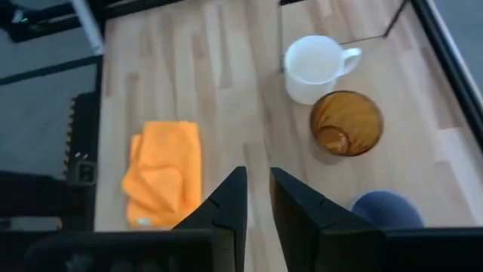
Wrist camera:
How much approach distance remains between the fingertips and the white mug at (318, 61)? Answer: 12.3in
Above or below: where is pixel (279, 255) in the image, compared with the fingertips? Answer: below
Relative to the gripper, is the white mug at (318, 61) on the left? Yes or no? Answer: no
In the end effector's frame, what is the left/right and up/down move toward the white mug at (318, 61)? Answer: 4.4in right, 1.1in up
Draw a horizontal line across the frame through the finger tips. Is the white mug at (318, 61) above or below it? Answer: above
